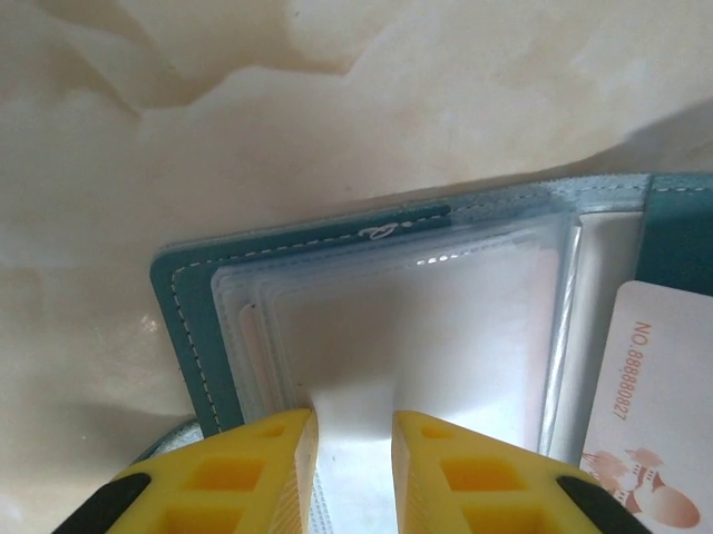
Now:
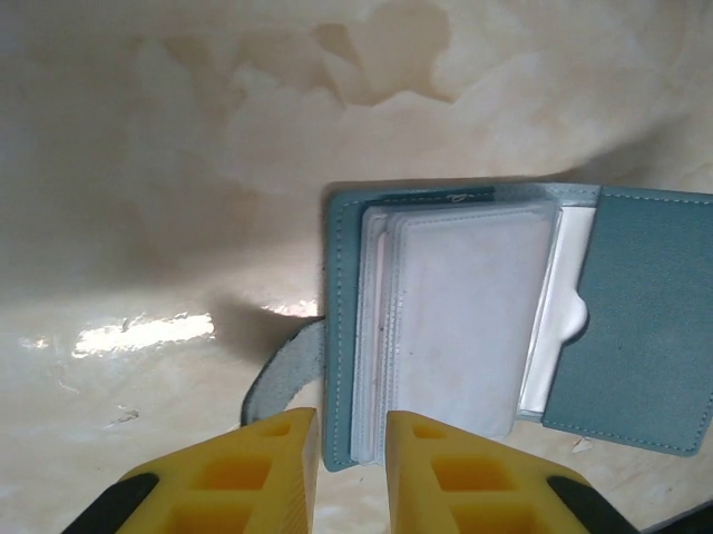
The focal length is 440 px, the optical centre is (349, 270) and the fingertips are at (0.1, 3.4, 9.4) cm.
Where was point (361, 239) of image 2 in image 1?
[217, 315]
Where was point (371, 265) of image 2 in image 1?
[240, 349]
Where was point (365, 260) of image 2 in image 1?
[230, 344]
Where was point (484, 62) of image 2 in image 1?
out of view
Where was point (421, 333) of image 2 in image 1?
[346, 434]
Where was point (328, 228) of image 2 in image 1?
[162, 306]
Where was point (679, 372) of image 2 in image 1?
out of view
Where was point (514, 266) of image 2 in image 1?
[494, 328]
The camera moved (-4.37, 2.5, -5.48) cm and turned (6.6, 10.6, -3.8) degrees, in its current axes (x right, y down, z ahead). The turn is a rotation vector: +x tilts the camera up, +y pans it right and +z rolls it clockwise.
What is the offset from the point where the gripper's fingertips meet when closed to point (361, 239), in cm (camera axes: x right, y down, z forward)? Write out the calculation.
Same point in image 1: (217, 315)
Lens distortion: small
Without the rotation = (217, 315) rotated by (-6.6, -10.6, 3.8) degrees = (114, 360)
Disparity in x = 114 - 361 = -247 px
Pixels from centre = 114 - 349 = -235 px
Depth = (focal length * move right - pixels from centre * move ahead) / disparity = (440 * (-4.37) - (-235) * (-5.48)) / (-247) = (-1922.8 - 1287.8) / (-247) = -3210.6 / (-247) = 13.0 cm
Right of the camera = (x - centre x) * depth / focal length = (361 - 349) * 13.0 / 440 = 0.4 cm
Down from the camera = (y - centre y) * depth / focal length = (239 - 270) * 13.0 / 440 = -0.9 cm
From the fingertips = (right, down, depth) - fingertips = (0.4, -0.9, 13.0) - (0.1, 3.4, 9.4) = (0.3, -4.3, 3.6) cm
Between the fingers? no
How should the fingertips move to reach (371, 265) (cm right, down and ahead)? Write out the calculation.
Same point in image 1: (240, 349)
Lens distortion: small
Without the rotation = (240, 349) rotated by (-6.6, -10.6, 3.8) degrees = (136, 399)
Disparity in x = 136 - 371 = -235 px
Pixels from centre = 136 - 349 = -213 px
Depth = (focal length * move right - pixels from centre * move ahead) / disparity = (440 * (-4.37) - (-213) * (-5.48)) / (-235) = (-1922.8 - 1167.24) / (-235) = -3090.04 / (-235) = 13.1 cm
Right of the camera = (x - centre x) * depth / focal length = (371 - 349) * 13.1 / 440 = 0.7 cm
Down from the camera = (y - centre y) * depth / focal length = (265 - 270) * 13.1 / 440 = -0.1 cm
From the fingertips = (right, down, depth) - fingertips = (0.7, -0.1, 13.1) - (0.1, 3.4, 9.4) = (0.6, -3.5, 3.7) cm
Between the fingers? no
